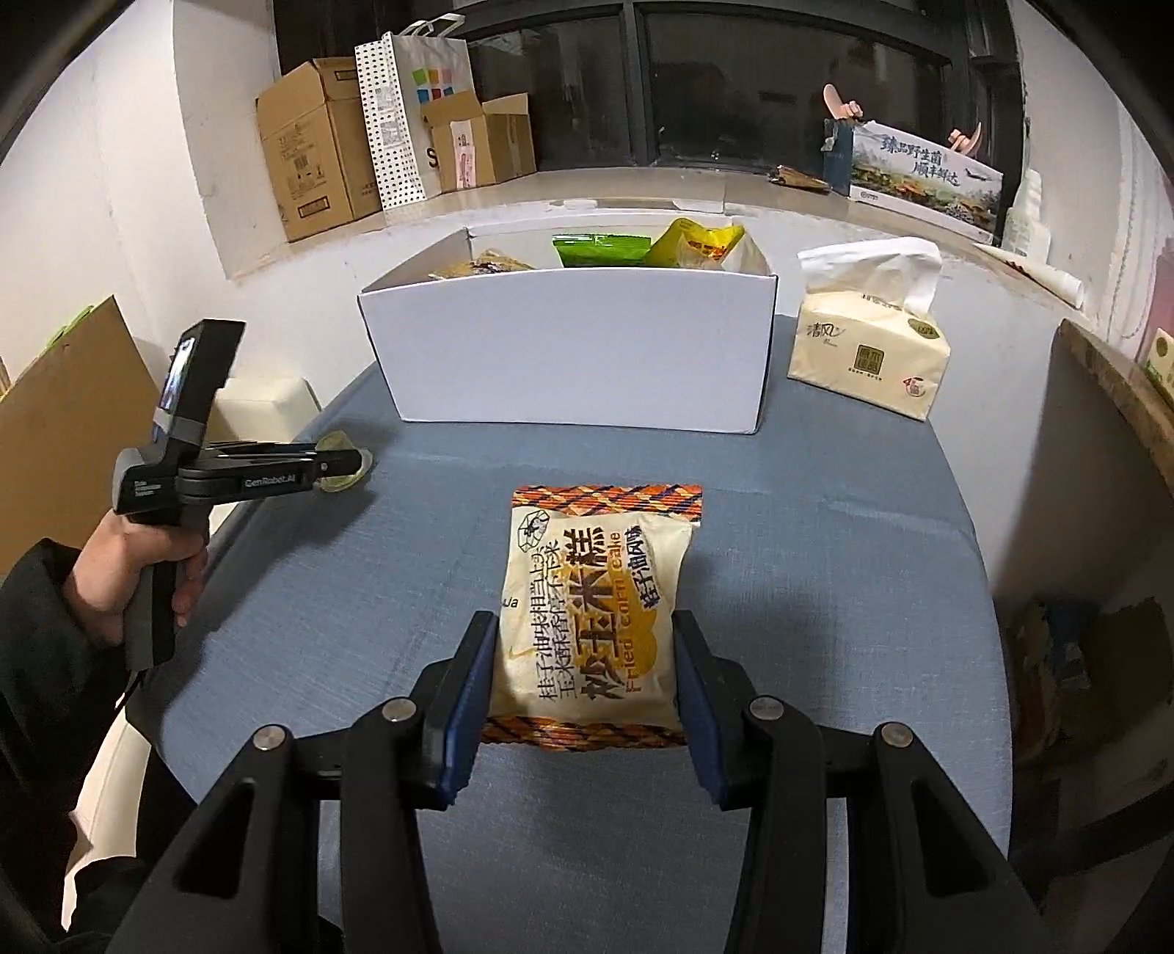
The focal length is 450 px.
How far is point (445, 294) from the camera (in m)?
0.266
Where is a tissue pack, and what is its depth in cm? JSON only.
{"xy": [869, 345], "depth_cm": 28.7}
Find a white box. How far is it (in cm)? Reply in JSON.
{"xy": [571, 345], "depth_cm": 28.1}
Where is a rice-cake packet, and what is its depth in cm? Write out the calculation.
Position in the image: (591, 613)
Edges: (501, 607), (670, 620)
Apparent span = √((670 - 501)² + (620 - 607)²) = 169 px
Physical span ≈ 4.5 cm
Depth = focal length × physical span / apparent span = 450 × 4.5 / 169 = 12.0 cm
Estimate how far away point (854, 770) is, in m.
0.060
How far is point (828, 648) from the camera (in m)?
0.193
